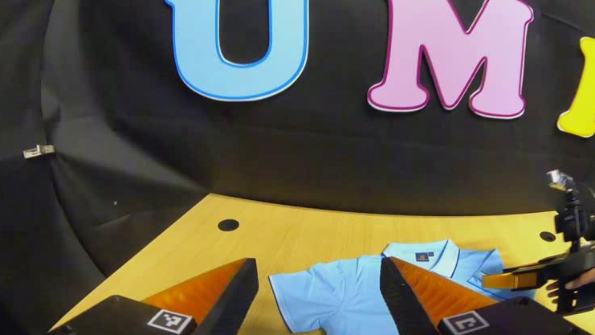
<question>Which object, the spot at pixel (309, 198) or the spot at pixel (429, 34), has more distance to the camera?</question>
<answer>spot at pixel (309, 198)</answer>
<question>Which sits further from the lens, the spot at pixel (150, 196) or the spot at pixel (373, 113)?</question>
<answer>spot at pixel (150, 196)</answer>
<question>The spot at pixel (309, 198) from the spot at pixel (161, 263), distance (m)? Leave out the unit.</question>
<answer>0.399</answer>
<question>Please identify which of the spot at pixel (323, 191) and the spot at pixel (519, 46) is nearest the camera.</question>
<answer>spot at pixel (519, 46)</answer>
<question>Please estimate how far the spot at pixel (150, 196) lies from the spot at pixel (429, 34). (Unit: m) Leave out the unit.</question>
<answer>0.839</answer>
<question>Depth estimate for the spot at pixel (161, 263), please. (Unit: m) Leave out the unit.</question>
<answer>0.461</answer>
